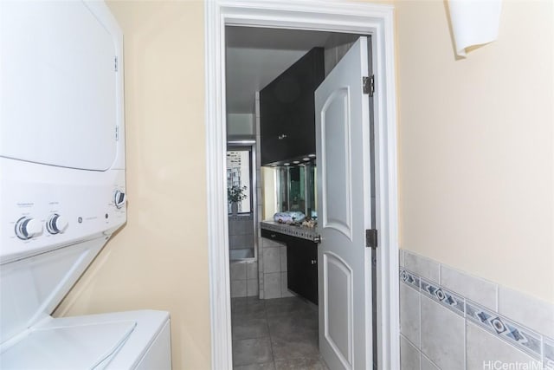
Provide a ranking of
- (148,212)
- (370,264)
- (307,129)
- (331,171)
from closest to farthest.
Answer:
(148,212)
(370,264)
(331,171)
(307,129)

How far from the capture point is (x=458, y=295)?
90cm

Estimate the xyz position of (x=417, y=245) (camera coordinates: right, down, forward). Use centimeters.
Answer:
(56, 24, 111)

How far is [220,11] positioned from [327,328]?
6.31ft

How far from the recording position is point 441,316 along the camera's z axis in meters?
0.98

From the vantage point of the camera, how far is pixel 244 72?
8.99 ft

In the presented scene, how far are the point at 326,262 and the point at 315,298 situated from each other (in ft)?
3.19

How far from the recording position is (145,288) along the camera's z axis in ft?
3.62

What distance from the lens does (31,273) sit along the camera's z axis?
688mm

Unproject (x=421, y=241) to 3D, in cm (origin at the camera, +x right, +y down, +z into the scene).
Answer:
(56, 22, 108)

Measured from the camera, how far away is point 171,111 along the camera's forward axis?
1.12 metres

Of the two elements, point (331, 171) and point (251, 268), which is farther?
point (251, 268)

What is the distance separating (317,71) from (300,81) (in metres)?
0.22

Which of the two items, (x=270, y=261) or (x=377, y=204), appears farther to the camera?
(x=270, y=261)

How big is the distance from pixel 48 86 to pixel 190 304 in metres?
0.88

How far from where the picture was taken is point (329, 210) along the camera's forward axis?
180 centimetres

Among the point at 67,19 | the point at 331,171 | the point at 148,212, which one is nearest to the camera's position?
the point at 67,19

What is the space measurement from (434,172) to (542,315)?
503 millimetres

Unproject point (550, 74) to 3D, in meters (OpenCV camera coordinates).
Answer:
(0.61, -0.25, 0.63)

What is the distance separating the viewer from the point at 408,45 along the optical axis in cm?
114

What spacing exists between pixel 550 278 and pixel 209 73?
1.22 meters

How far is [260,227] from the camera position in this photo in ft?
10.6

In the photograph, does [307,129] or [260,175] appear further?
[260,175]
